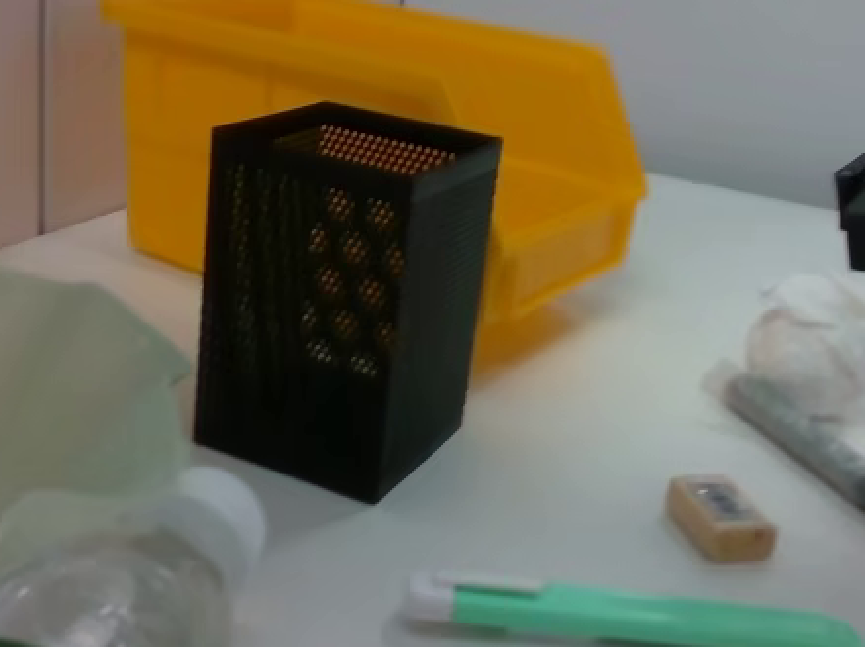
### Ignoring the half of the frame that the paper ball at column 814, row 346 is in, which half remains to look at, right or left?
Left.

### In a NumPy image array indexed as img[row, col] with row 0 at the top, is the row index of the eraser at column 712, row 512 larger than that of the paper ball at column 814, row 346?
Yes.

